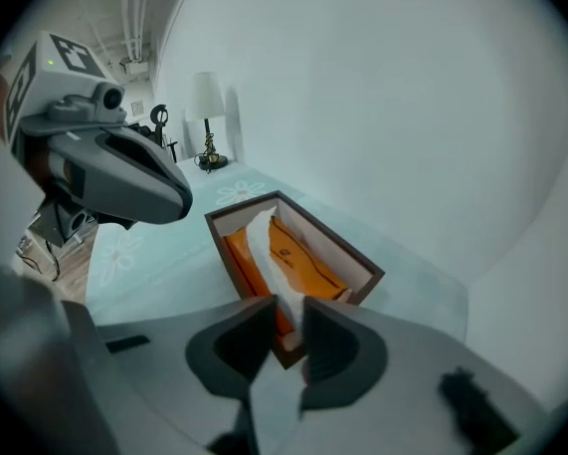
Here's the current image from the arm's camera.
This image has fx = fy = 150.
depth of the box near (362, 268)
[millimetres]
159

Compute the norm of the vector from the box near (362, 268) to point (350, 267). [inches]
0.6

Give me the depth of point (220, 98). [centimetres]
43.2

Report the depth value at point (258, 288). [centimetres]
14.0

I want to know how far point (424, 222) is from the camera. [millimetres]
236

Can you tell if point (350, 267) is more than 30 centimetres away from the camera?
No

